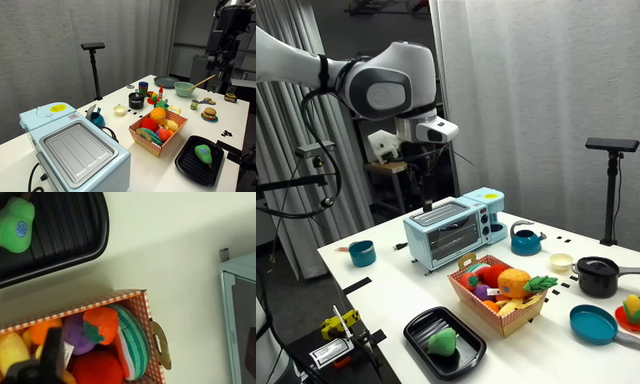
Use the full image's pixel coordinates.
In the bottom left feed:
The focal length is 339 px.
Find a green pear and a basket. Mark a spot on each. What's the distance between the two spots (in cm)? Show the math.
Green pear: at (10, 225), depth ≈ 46.9 cm
Basket: at (49, 316), depth ≈ 48.4 cm
Gap in the image plane ≈ 13.7 cm
Depth gap = 48.4 − 46.9 = 1.5 cm
Straight-line distance = √(gap in the image plane² + depth gap²) = √(13.7² + 1.5²) = 13.8 cm
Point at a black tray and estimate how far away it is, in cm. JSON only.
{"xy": [68, 214], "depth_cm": 54.1}
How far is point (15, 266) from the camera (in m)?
0.55
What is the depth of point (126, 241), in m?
0.58
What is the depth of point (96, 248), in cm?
54.9
